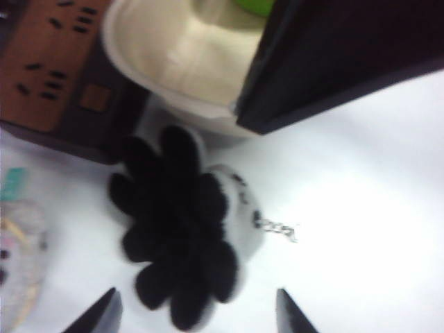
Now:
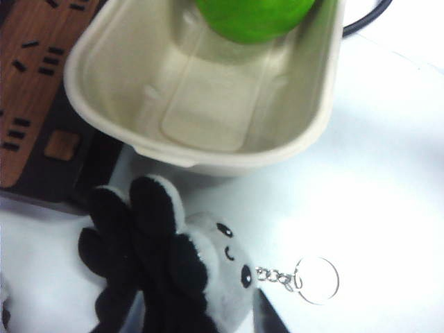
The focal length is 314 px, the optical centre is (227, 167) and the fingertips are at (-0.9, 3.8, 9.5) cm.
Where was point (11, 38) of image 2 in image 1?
out of view
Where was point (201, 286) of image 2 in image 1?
[222, 215]
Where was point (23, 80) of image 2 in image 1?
[59, 36]
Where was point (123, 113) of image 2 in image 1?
[150, 73]
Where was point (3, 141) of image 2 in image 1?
[42, 91]
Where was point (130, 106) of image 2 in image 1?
[155, 67]
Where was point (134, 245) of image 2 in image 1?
[161, 185]
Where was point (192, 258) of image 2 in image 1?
[214, 190]
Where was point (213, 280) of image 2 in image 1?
[232, 211]
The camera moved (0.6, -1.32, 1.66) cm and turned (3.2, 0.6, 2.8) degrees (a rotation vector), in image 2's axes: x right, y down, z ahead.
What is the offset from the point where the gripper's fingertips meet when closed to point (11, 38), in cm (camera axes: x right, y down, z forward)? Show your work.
Match in image 1: out of view, so can't triangulate
Depth ≈ 16.6 cm
Right of the camera = (x - centre x) × depth / focal length = (11 - 227) × 16.6 / 314 = -11.4 cm
Down from the camera = (y - centre y) × depth / focal length = (38 - 167) × 16.6 / 314 = -6.8 cm
From the fingertips = (right, down, depth) - fingertips = (-11.4, -6.8, 16.6) - (-0.9, 3.8, 9.5) = (-10.5, -10.6, 7.1) cm
If I closed now, would that point be between the fingertips? no
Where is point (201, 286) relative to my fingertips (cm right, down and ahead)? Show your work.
Match in image 1: (222, 215)
Lens distortion: small
Without the rotation = (222, 215) rotated by (-3.2, -0.6, -2.8) degrees = (221, 233)
Shift in y = 233 - 286 = -53 px
Pixels from centre = 233 - 167 = 66 px
Depth = (focal length × move down - pixels from centre × move ahead) / shift = (314 × (-1.32) - 66 × 1.66) / (-53) = (-414.48 - 109.56) / (-53) = -524.04 / (-53) = 9.9 cm
Right of the camera = (x - centre x) × depth / focal length = (201 - 227) × 9.9 / 314 = -0.8 cm
Down from the camera = (y - centre y) × depth / focal length = (286 - 167) × 9.9 / 314 = 3.8 cm
From the fingertips = (right, down, depth) - fingertips = (-0.8, 3.8, 9.9) - (-0.9, 3.8, 9.5) = (0.1, 0.0, 0.4) cm
If I closed now, would that point be between the fingertips? yes
